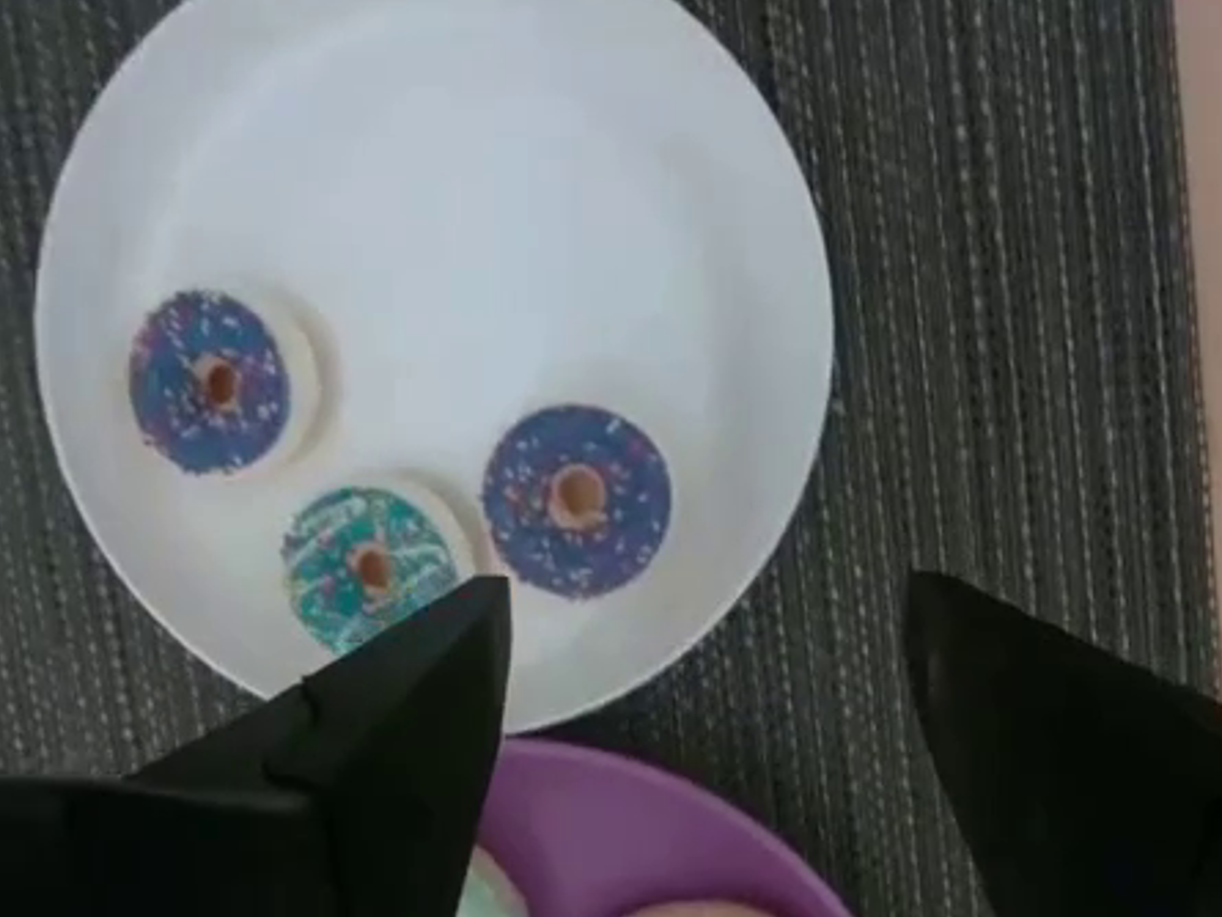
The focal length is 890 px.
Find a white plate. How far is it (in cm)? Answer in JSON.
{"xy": [575, 182], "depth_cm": 22.5}
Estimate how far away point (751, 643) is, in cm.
23.4
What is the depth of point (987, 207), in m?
0.219
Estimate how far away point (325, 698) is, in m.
0.073
